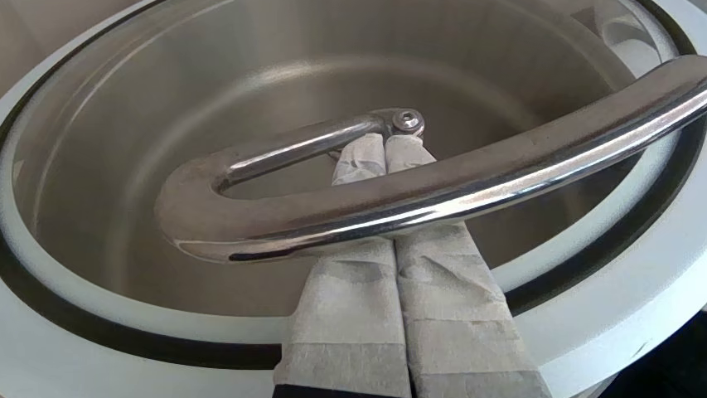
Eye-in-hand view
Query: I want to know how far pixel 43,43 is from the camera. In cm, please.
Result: 40.0
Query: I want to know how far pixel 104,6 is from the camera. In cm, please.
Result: 40.3
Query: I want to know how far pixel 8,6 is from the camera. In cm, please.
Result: 37.3
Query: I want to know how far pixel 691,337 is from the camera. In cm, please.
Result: 33.2
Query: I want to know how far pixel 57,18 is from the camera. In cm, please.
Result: 39.3
